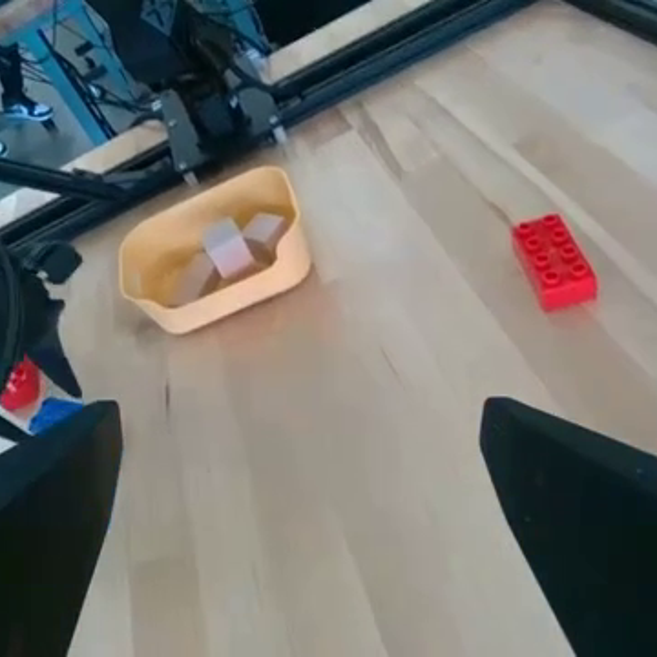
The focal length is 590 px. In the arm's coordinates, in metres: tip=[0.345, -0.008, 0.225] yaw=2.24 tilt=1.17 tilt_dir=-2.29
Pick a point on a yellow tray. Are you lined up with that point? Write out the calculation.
Yellow tray: pixel (161, 243)
Spot straight below the gripper: below the image
Offset right in the image ≈ -0.180 m
Offset up in the image ≈ 0.354 m
Image right, in the arm's axes = (cos(yaw), sin(yaw)) = (cos(2.24), sin(2.24)) = (-0.620, 0.784)
Image up, in the arm's axes = (-sin(yaw), cos(yaw)) = (-0.784, -0.620)
Move = offset right · image right + offset up · image up = -0.180 · (-0.620, 0.784) + 0.354 · (-0.784, -0.620) = (-0.166, -0.361) m
New position = tip + move = (0.345, -0.008) + (-0.166, -0.361) = (0.179, -0.369) m
Distance to move = √((-0.166)² + (-0.361)²) = 0.397 m
Lined up (within 0.02 m)? 0.397 ≥ 0.02, so no
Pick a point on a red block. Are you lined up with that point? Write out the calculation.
Red block: pixel (555, 265)
Spot straight below the gripper: below the image
Offset right in the image ≈ 0.104 m
Offset up in the image ≈ 0.221 m
Image right, in the arm's axes = (cos(yaw), sin(yaw)) = (cos(2.24), sin(2.24)) = (-0.620, 0.784)
Image up, in the arm's axes = (-sin(yaw), cos(yaw)) = (-0.784, -0.620)
Move = offset right · image right + offset up · image up = 0.104 · (-0.620, 0.784) + 0.221 · (-0.784, -0.620) = (-0.238, -0.055) m
New position = tip + move = (0.345, -0.008) + (-0.238, -0.055) = (0.107, -0.063) m
Distance to move = √((-0.238)² + (-0.055)²) = 0.244 m
Lined up (within 0.02 m)? 0.244 ≥ 0.02, so no
